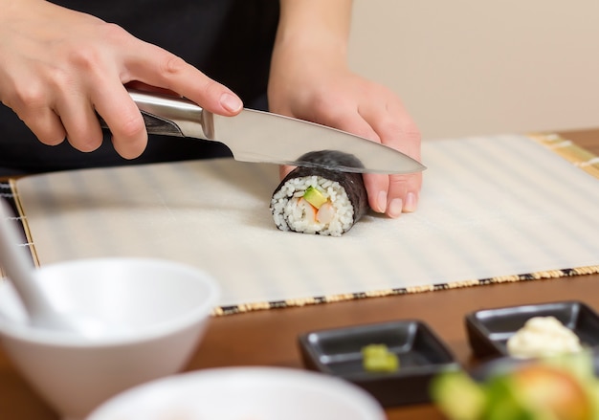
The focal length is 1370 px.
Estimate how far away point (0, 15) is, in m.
0.94
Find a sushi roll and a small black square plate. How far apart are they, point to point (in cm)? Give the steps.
Sushi roll: at (321, 196), depth ≈ 92.6 cm
Small black square plate: at (398, 342), depth ≈ 71.8 cm
Offset in the image plane ≈ 8.6 cm
Depth offset = 92.6 - 71.8 = 20.8 cm
Straight-line distance = √(offset in the image plane² + depth offset²) = √(8.6² + 20.8²) = 22.5 cm
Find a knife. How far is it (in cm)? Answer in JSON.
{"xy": [266, 135], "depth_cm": 93.9}
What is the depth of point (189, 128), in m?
0.94
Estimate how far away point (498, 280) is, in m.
0.84
